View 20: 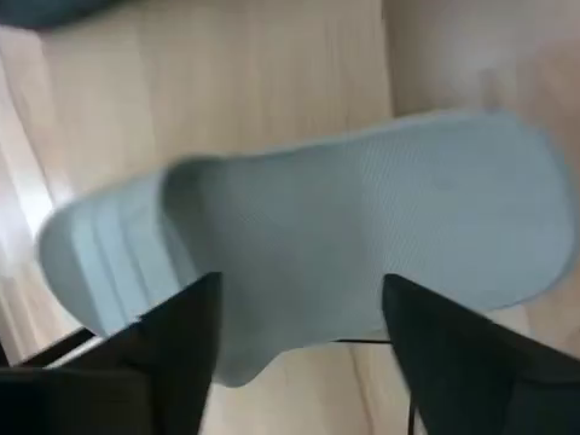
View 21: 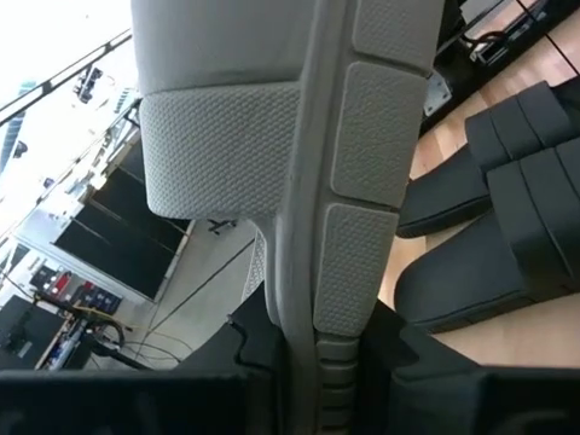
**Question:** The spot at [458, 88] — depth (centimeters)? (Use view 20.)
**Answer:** 20.8

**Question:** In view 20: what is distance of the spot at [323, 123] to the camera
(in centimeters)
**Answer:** 19.5

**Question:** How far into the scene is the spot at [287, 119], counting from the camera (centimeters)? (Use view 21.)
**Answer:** 6.7

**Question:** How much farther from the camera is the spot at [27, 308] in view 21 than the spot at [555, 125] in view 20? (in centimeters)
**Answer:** 294.7

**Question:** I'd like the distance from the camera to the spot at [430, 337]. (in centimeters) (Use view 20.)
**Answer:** 8.2

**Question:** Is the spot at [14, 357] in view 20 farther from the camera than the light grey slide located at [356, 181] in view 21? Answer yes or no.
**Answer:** Yes

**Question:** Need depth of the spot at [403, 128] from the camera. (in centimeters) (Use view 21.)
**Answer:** 7.2

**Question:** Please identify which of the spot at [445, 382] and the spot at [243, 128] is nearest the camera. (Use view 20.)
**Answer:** spot at [445, 382]

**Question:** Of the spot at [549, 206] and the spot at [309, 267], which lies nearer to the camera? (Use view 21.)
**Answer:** spot at [309, 267]

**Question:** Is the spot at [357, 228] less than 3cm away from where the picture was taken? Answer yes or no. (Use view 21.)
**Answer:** No

